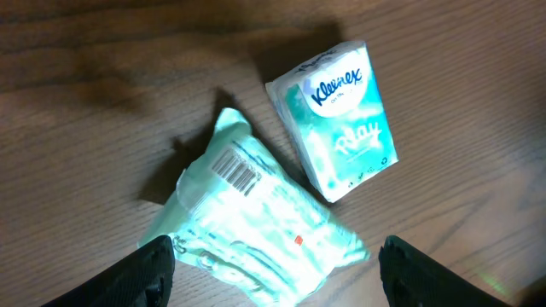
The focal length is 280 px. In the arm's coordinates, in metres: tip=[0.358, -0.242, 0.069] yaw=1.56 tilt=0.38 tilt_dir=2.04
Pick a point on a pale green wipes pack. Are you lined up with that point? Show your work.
Pale green wipes pack: pixel (251, 229)
Going straight down, the gripper lands at: (244, 201)
Gap right in the image ≈ 0.003 m
Gap up in the image ≈ -0.015 m
Image right, in the arm's axes = (cos(yaw), sin(yaw)) = (cos(1.56), sin(1.56)) = (0.011, 1.000)
Image up, in the arm's axes = (-sin(yaw), cos(yaw)) = (-1.000, 0.011)
Move = gap right × image right + gap up × image up = 0.003 × (0.011, 1.000) + (-0.015) × (-1.000, 0.011) = (0.015, 0.003) m
New position = tip + move = (0.358, -0.242) + (0.015, 0.003) = (0.373, -0.239) m
Distance to move = √(0.015² + 0.003²) = 0.015 m
Lined up (within 0.02 m)? 0.015 < 0.02, so yes
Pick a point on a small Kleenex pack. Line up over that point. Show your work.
Small Kleenex pack: pixel (325, 96)
Going straight down, the gripper lands at: (244, 201)
Gap right in the image ≈ 0.041 m
Gap up in the image ≈ 0.048 m
Image right, in the arm's axes = (cos(yaw), sin(yaw)) = (cos(1.56), sin(1.56)) = (0.011, 1.000)
Image up, in the arm's axes = (-sin(yaw), cos(yaw)) = (-1.000, 0.011)
Move = gap right × image right + gap up × image up = 0.041 × (0.011, 1.000) + 0.048 × (-1.000, 0.011) = (-0.048, 0.042) m
New position = tip + move = (0.358, -0.242) + (-0.048, 0.042) = (0.310, -0.200) m
Distance to move = √((-0.048)² + 0.042²) = 0.064 m
Lined up before the move (within 0.02 m)? 0.064 ≥ 0.02, so no
